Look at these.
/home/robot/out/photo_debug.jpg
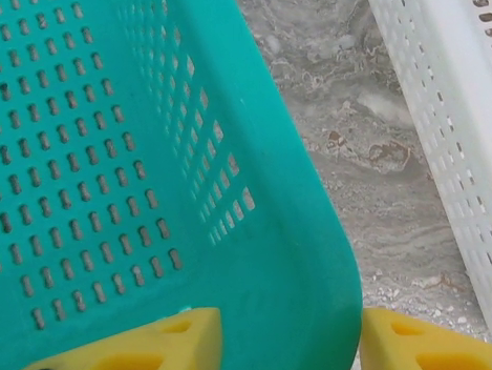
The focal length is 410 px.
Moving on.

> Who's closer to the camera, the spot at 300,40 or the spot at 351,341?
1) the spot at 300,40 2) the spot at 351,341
2
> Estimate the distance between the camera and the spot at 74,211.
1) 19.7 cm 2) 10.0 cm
1
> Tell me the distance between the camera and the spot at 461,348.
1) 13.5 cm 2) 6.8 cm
2
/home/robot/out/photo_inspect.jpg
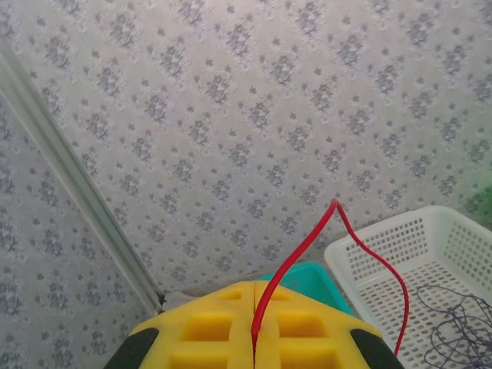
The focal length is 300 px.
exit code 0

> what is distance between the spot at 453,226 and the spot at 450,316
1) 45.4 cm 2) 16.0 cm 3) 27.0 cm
2
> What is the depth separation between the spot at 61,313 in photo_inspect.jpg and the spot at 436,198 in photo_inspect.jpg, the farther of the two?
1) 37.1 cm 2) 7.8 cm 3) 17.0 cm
3
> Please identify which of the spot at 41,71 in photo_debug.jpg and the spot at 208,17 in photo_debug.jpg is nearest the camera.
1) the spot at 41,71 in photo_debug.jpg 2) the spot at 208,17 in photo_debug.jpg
2
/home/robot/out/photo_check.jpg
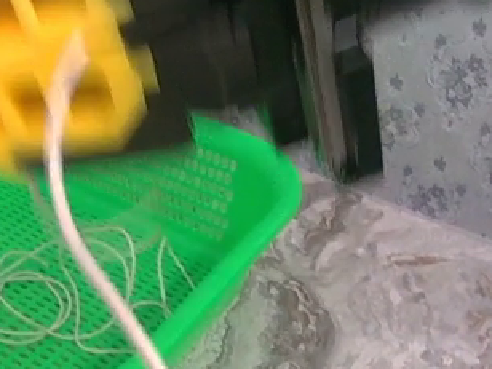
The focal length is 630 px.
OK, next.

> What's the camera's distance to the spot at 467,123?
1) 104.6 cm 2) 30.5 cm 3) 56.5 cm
3
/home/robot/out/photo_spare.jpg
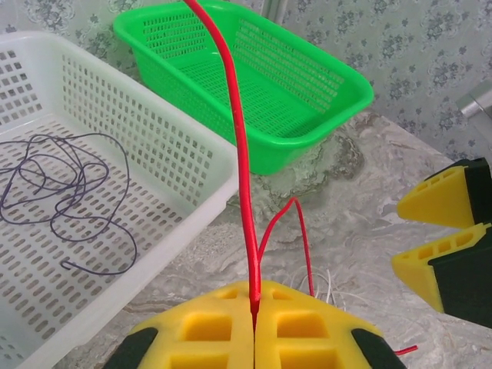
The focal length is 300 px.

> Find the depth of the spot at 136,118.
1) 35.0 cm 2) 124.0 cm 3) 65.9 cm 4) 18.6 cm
1
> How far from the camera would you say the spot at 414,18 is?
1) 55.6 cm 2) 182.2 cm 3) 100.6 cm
1
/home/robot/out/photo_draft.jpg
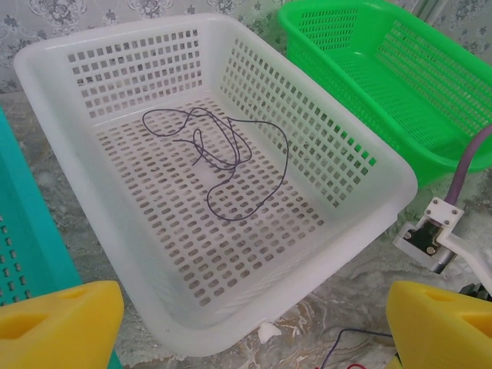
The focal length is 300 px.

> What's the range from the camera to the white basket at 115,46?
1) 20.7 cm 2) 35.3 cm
2
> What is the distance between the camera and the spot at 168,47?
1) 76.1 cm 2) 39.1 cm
2
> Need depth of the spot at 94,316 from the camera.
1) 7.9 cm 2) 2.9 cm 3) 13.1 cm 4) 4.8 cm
1
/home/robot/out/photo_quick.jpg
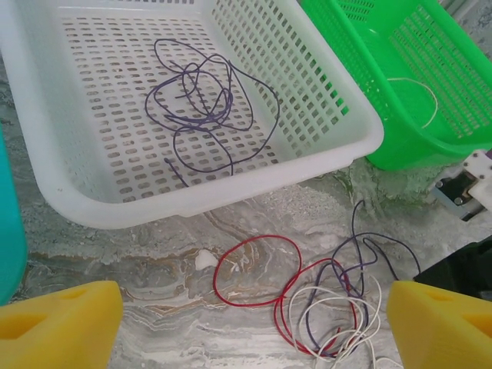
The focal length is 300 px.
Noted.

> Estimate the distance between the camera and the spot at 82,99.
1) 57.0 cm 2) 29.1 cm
2
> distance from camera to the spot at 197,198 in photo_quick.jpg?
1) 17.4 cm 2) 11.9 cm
1
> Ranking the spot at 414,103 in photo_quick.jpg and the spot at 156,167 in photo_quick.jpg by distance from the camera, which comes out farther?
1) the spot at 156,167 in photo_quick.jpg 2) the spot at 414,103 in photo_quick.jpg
2
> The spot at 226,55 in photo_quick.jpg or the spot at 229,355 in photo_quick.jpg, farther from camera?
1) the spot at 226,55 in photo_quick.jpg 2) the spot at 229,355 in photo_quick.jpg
1
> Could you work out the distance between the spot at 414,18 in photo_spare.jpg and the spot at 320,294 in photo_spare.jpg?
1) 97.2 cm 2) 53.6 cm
2
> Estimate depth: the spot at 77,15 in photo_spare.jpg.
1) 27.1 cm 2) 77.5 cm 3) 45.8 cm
3
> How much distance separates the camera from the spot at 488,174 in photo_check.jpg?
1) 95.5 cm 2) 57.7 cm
2
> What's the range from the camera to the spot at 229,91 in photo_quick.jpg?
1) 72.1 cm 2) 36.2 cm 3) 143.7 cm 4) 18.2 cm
2
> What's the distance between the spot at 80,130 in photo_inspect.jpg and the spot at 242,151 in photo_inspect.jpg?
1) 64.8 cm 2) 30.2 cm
2
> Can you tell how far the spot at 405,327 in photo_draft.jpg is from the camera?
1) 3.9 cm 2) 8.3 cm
2
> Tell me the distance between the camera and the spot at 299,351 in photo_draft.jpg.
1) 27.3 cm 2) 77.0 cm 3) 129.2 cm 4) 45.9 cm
1
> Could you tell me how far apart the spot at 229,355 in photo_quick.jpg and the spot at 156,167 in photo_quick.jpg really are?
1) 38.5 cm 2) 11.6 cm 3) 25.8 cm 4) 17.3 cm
4
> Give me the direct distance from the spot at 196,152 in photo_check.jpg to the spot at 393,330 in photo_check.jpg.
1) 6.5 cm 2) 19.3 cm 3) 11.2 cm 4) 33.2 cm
2
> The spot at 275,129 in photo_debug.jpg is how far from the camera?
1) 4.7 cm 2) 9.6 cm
2
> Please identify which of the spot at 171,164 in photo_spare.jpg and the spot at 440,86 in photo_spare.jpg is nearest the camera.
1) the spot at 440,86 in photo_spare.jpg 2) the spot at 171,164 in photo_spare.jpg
2
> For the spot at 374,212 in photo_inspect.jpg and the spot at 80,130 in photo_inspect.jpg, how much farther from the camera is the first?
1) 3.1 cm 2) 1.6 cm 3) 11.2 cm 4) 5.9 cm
3
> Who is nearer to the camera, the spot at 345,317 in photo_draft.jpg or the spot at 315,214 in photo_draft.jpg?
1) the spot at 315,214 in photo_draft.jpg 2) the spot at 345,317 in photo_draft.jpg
2
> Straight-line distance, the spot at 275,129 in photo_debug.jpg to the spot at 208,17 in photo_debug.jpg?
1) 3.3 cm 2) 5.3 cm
1
